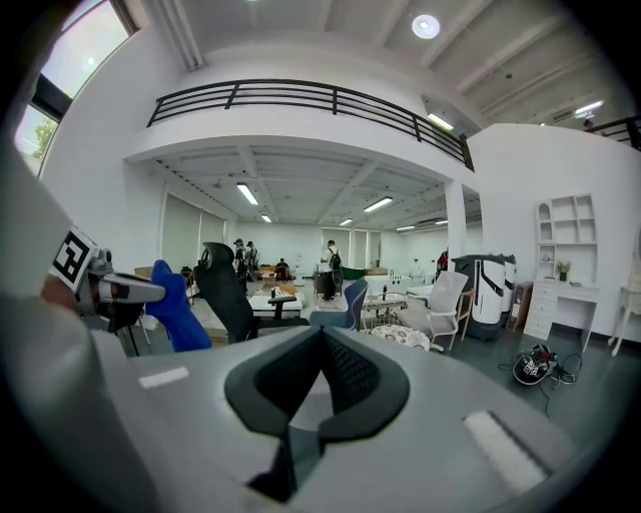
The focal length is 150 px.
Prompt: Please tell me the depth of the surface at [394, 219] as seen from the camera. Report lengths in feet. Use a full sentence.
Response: The camera is separated from the surface at [394, 219] by 18.1 feet.

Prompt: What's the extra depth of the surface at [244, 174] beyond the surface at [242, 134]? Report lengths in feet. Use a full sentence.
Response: Subtracting the depth of the surface at [242, 134] from that of the surface at [244, 174] gives 4.6 feet.

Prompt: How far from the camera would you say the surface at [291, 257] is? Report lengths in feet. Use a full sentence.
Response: The camera sees the surface at [291, 257] at a depth of 18.2 feet.

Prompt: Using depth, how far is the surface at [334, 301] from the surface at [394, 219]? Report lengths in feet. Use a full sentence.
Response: The Euclidean distance from the surface at [334, 301] to the surface at [394, 219] measures 12.7 feet.

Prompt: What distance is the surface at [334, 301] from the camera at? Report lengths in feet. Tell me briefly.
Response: The surface at [334, 301] is at a depth of 13.7 feet.

